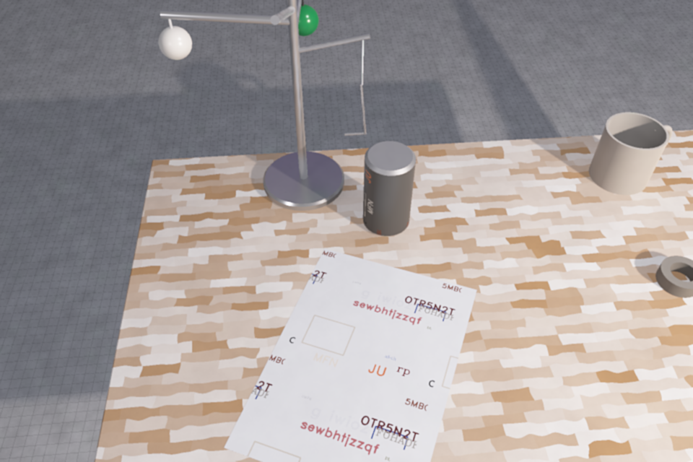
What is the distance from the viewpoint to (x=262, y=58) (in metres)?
2.57

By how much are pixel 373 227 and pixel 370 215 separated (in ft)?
0.07

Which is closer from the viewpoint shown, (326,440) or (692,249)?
(326,440)

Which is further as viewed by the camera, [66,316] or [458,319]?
[66,316]

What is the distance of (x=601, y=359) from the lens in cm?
73.1

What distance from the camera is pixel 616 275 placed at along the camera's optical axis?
81.6 cm

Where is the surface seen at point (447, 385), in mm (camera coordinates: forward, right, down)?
(709, 115, 176)

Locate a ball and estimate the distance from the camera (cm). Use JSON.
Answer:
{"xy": [175, 42], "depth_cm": 74.9}

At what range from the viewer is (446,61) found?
2.55m

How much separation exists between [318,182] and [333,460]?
41.3 centimetres

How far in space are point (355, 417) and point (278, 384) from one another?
0.10m

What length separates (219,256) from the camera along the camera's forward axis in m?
0.84

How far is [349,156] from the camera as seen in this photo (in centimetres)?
97.9

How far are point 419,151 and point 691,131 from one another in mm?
455

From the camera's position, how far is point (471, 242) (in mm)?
855

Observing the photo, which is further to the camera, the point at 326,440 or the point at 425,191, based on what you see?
the point at 425,191

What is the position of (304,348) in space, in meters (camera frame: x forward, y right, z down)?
(0.742, -0.050, 0.140)

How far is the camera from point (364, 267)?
826 mm

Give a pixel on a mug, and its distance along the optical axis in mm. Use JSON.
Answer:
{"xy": [624, 160], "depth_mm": 877}
